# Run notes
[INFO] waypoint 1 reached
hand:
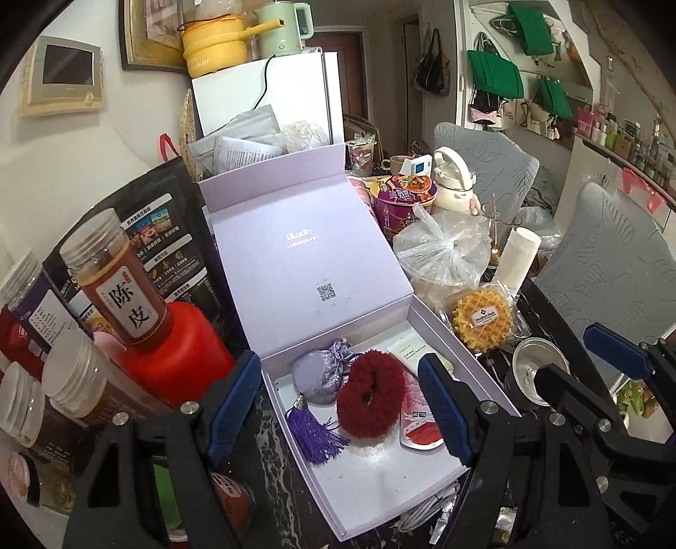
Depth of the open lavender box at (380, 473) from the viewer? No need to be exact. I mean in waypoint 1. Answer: 23 centimeters.
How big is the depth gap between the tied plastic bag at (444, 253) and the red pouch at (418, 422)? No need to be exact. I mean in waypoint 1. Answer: 8 centimeters.
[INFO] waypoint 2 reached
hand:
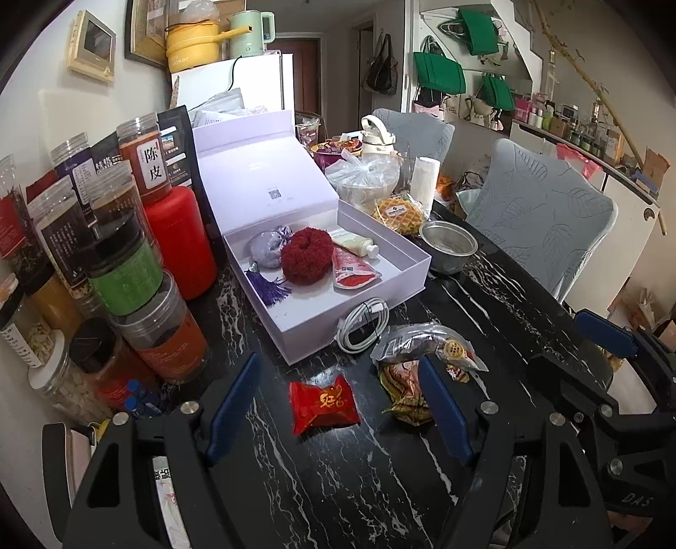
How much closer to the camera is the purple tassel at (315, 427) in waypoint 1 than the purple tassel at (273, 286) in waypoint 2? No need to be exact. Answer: 9 centimeters.
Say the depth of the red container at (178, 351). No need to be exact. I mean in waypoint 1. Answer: 19 centimeters.
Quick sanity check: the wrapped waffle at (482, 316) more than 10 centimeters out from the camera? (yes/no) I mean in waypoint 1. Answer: Yes.
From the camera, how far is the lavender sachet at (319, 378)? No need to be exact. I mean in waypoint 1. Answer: 29 centimeters.
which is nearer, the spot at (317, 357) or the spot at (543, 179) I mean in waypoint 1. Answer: The spot at (317, 357).
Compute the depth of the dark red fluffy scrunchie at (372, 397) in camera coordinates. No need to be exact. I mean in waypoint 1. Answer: 26 centimeters.
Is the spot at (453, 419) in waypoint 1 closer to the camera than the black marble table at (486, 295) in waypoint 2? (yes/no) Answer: Yes.
